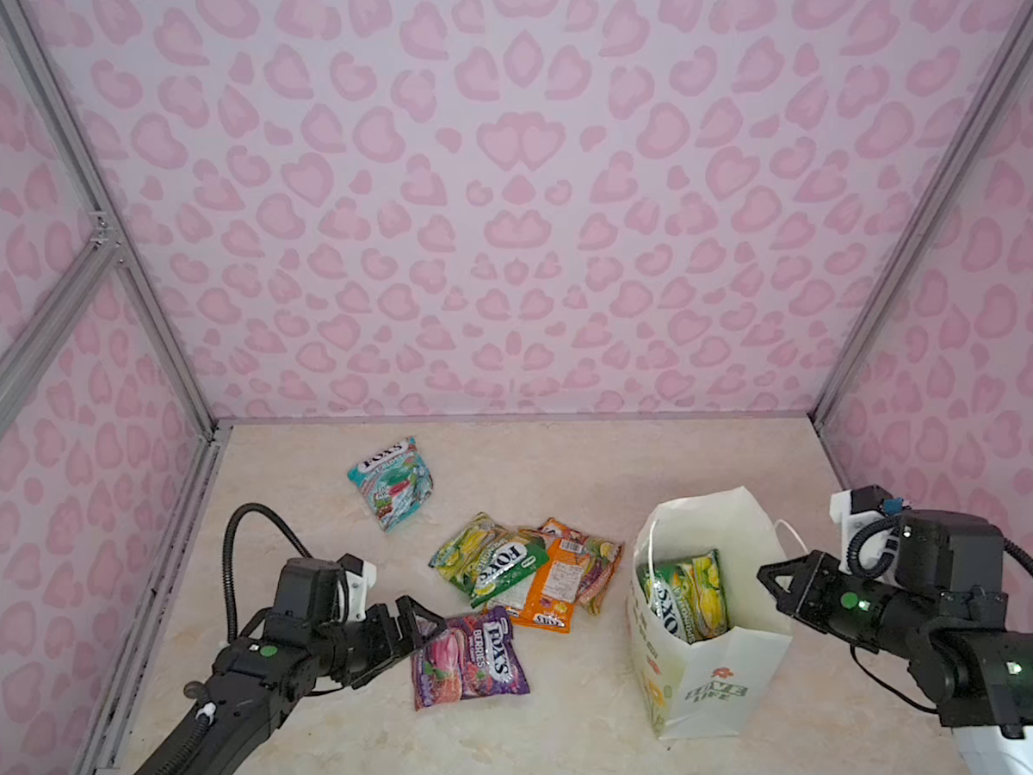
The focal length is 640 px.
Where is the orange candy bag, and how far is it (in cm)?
(576, 570), 96.4 cm
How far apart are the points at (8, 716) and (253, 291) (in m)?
0.676
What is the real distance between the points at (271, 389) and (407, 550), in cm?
42.3
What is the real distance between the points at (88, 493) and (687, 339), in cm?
99.1
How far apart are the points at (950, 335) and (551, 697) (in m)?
0.788
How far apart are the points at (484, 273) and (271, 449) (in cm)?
50.2
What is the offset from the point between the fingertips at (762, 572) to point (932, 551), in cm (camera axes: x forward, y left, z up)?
-19.5, -4.8, 4.6
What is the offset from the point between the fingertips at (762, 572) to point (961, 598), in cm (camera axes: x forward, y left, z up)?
-21.3, -5.7, 1.3
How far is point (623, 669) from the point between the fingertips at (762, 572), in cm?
29.3
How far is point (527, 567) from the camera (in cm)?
96.4
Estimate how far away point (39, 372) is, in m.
0.763
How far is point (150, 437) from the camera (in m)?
1.083
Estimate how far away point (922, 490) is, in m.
1.014
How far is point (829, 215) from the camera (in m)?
0.969
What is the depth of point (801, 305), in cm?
109.2
